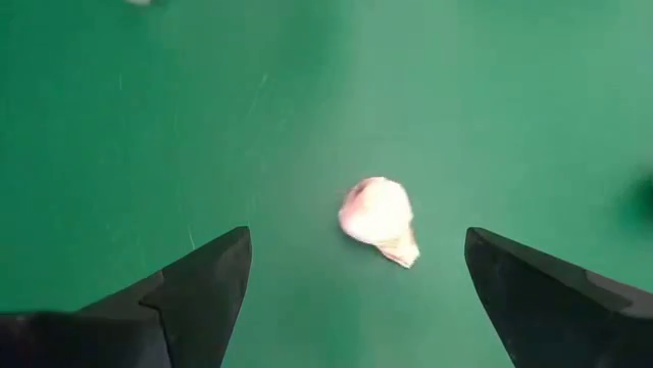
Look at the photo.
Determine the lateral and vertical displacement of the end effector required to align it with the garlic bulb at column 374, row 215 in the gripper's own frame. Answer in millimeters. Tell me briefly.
The gripper should go 17 mm right and 29 mm down.
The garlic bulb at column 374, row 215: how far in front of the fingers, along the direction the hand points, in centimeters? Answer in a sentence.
The approach-axis offset between the TCP and the garlic bulb at column 374, row 215 is 8.1 cm.
